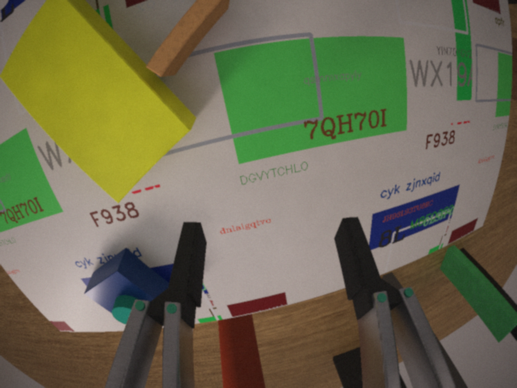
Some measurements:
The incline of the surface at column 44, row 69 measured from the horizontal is 0°.
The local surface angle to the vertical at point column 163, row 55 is 90°.
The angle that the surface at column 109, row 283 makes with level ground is 1°.
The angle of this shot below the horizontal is 60°.
